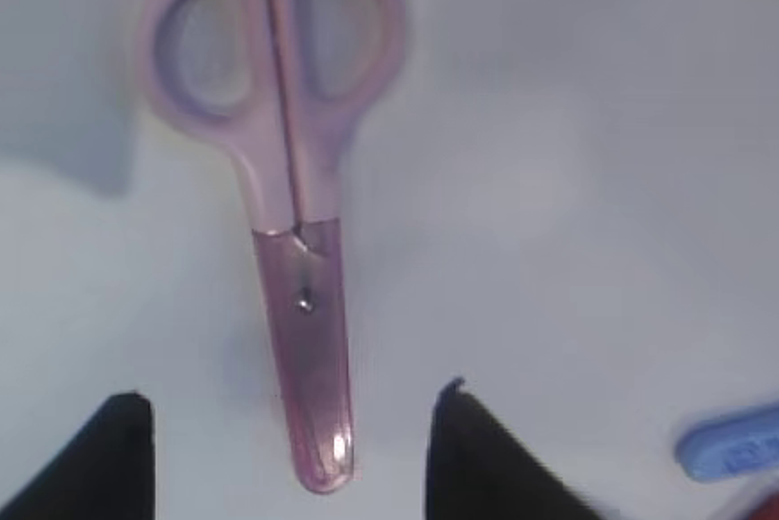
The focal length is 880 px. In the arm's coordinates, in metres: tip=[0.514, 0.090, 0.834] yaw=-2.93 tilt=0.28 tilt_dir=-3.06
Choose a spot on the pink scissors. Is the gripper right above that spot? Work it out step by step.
Pink scissors: at (286, 181)
Spot straight below the gripper: (201, 250)
Gap right in the image ≈ 0.017 m
Gap up in the image ≈ 0.015 m
Image right, in the arm's axes = (cos(yaw), sin(yaw)) = (cos(-2.93), sin(-2.93)) = (-0.978, -0.210)
Image up, in the arm's axes = (-sin(yaw), cos(yaw)) = (0.210, -0.978)
Move = gap right × image right + gap up × image up = 0.017 × (-0.978, -0.210) + 0.015 × (0.210, -0.978) = (-0.013, -0.018) m
Target = tip + move = (0.514, 0.090) + (-0.013, -0.018) = (0.501, 0.072) m
Length of the move = √((-0.013)² + (-0.018)²) = 0.022 m
Lined up (within 0.02 m)? 0.022 ≥ 0.02, so no
